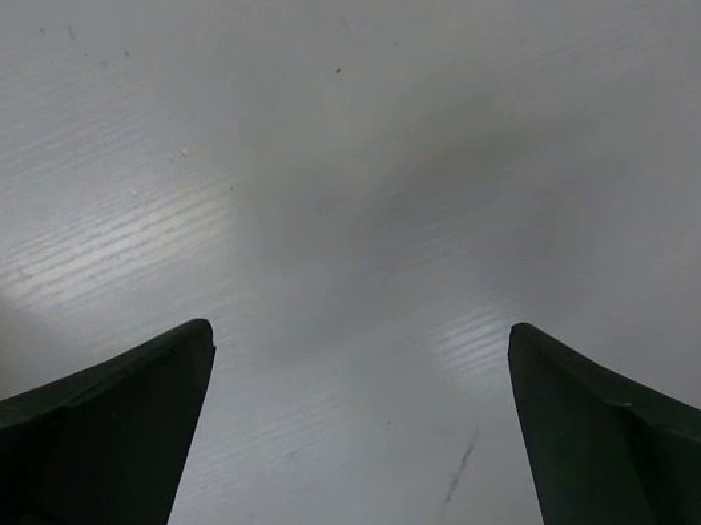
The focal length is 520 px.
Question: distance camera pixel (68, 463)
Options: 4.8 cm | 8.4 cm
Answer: 8.4 cm

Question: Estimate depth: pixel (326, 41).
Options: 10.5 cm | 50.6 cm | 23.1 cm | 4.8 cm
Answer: 23.1 cm

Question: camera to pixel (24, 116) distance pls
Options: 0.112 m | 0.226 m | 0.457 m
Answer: 0.226 m

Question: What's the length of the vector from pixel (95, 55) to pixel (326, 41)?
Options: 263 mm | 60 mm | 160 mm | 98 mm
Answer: 98 mm

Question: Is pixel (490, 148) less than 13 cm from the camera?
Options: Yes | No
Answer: No

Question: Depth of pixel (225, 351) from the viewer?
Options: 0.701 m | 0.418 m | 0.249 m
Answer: 0.249 m

